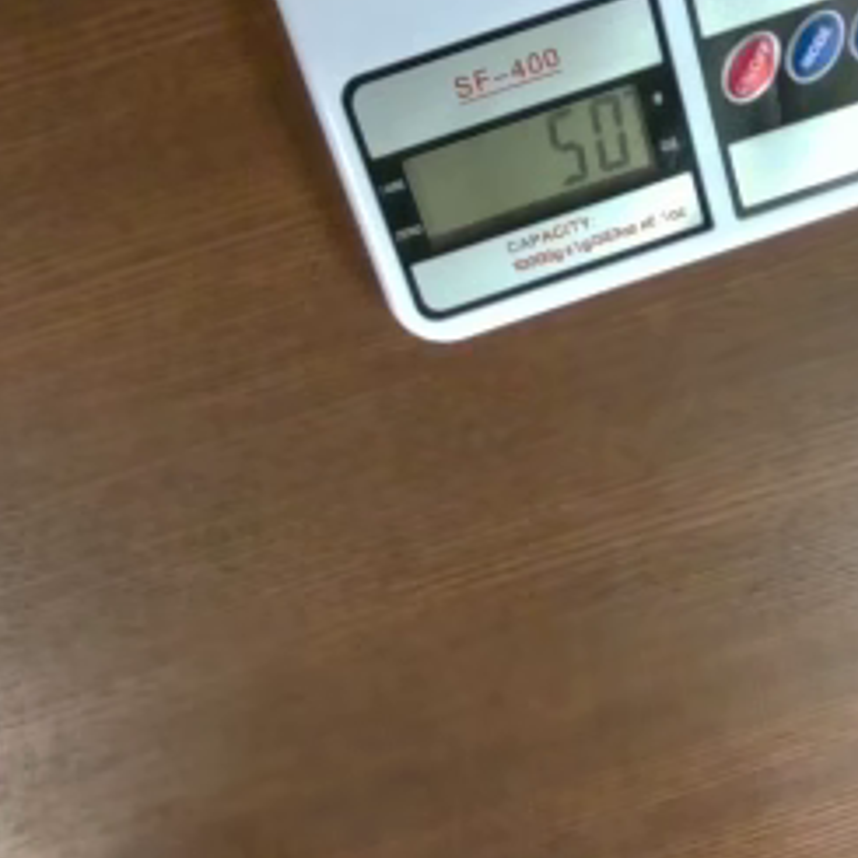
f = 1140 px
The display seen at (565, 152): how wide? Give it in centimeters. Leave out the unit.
1.9
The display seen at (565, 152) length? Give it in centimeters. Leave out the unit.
5.2
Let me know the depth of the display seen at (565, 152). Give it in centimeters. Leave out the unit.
24.4
